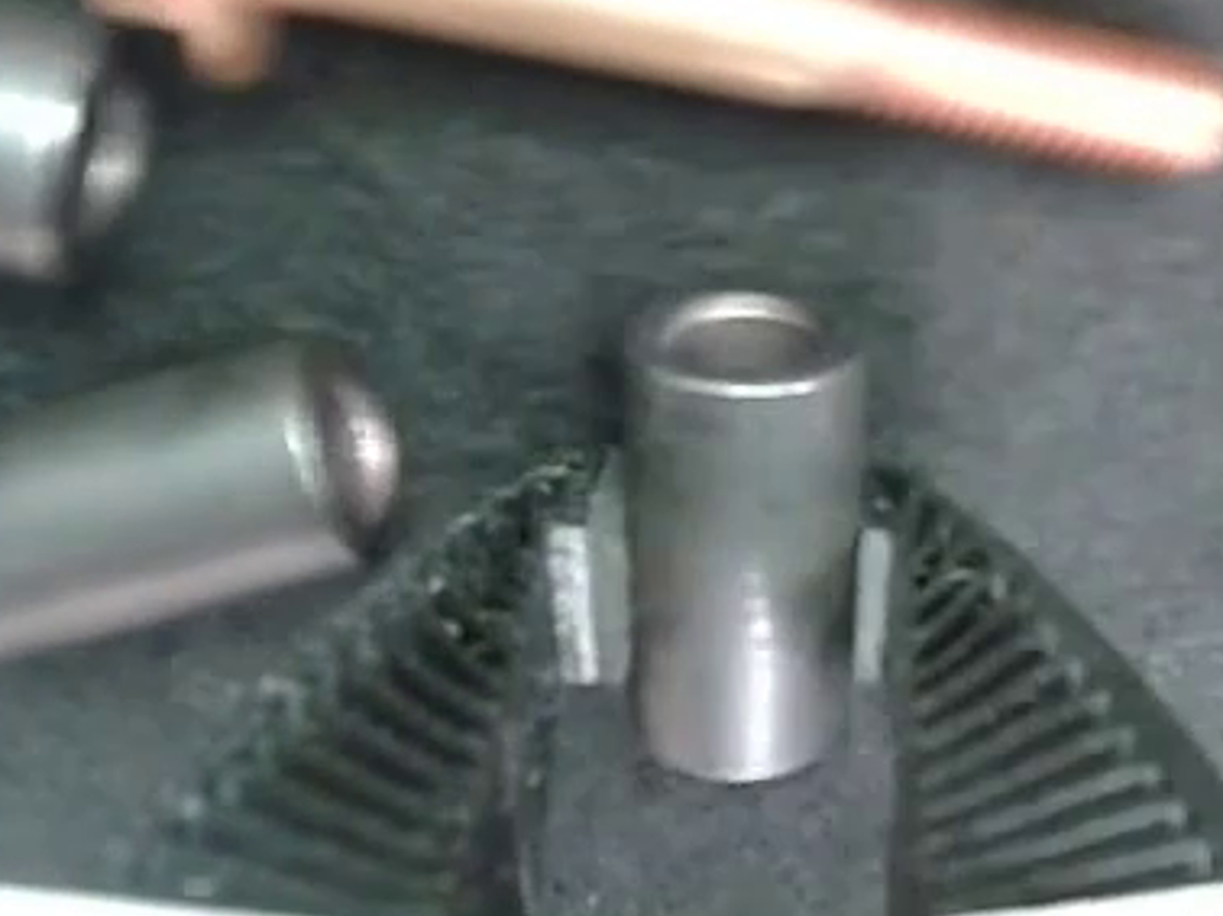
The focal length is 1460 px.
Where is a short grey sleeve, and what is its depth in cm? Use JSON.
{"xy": [739, 402], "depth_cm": 11.1}
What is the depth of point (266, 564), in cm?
12.8
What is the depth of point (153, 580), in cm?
12.8
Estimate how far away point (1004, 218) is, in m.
0.127
